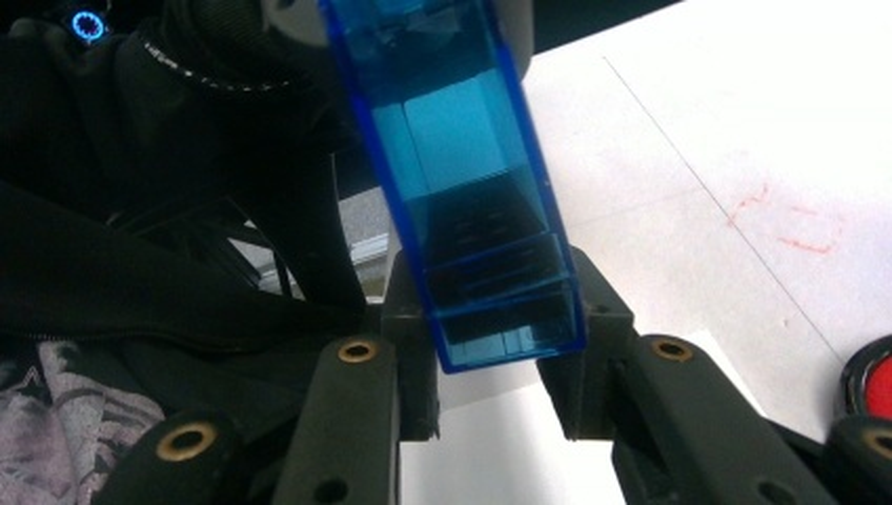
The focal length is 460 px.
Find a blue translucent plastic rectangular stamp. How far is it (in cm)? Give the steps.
Location: (421, 53)
Edges: (386, 196), (537, 144)
Size in pixels = sqrt((537 - 386)**2 + (196 - 144)**2) = 160 px
Actual size ~ 2.5 cm
Distance from the camera = focal length * actual size / size in pixels = 460 * 2.5 / 160 = 7.2 cm
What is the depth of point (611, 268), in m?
0.239
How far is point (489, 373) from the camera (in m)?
0.223
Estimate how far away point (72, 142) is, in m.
0.312
